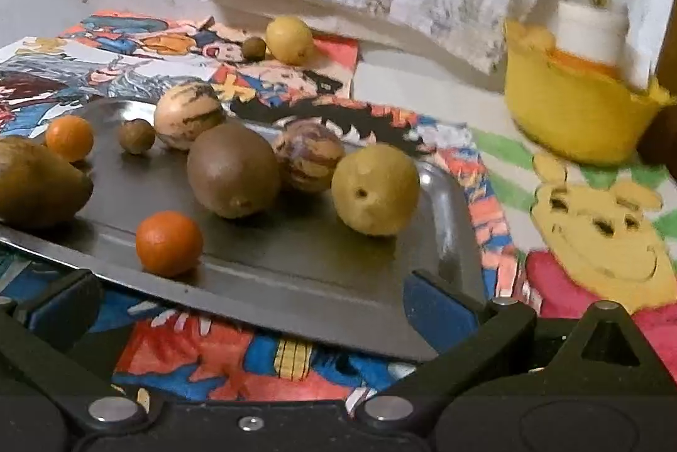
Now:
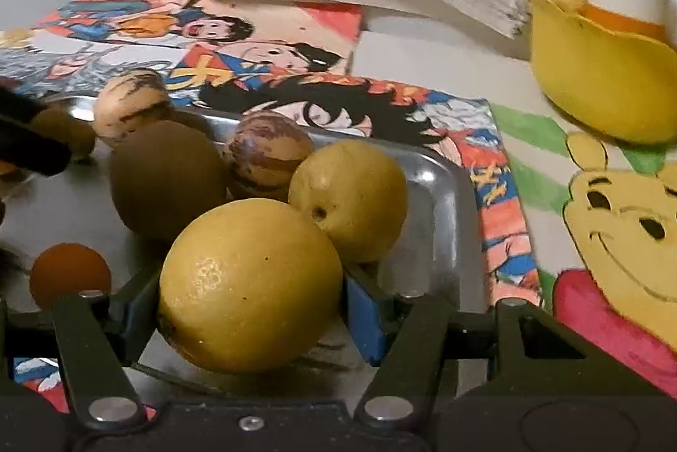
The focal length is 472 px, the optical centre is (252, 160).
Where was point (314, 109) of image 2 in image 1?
[329, 124]
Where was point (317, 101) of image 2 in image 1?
[330, 118]
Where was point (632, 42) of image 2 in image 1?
[591, 80]
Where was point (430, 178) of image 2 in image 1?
[427, 181]
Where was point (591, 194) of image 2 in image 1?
[553, 200]
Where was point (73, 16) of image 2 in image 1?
[97, 30]
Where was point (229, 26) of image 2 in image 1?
[242, 50]
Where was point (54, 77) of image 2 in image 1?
[94, 83]
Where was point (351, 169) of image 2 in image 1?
[385, 163]
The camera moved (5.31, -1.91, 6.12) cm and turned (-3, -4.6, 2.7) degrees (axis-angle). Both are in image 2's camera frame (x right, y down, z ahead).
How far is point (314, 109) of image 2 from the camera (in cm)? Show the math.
Same point in image 1: (329, 124)
Lens distortion: small
With the camera's turn undone = (329, 124) rotated by (3, 4.6, -2.7) degrees = (367, 94)
Shift in x = 367 - 314 = 53 px
Pixels from centre = 367 - 252 = 115 px
Depth = (focal length * move right - pixels from centre * move ahead) / shift = (472 * 5.31 - 115 * 6.12) / 53 = (2506.32 - 703.8) / 53 = 1802.52 / 53 = 34.0 cm
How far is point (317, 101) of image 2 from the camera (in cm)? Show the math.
Same point in image 1: (330, 118)
Lens distortion: small
With the camera's turn undone = (330, 118) rotated by (3, 4.6, -2.7) degrees = (367, 87)
Shift in x = 367 - 317 = 50 px
Pixels from centre = 367 - 252 = 115 px
Depth = (focal length * move right - pixels from centre * move ahead) / shift = (472 * 5.31 - 115 * 6.12) / 50 = (2506.32 - 703.8) / 50 = 1802.52 / 50 = 36.1 cm
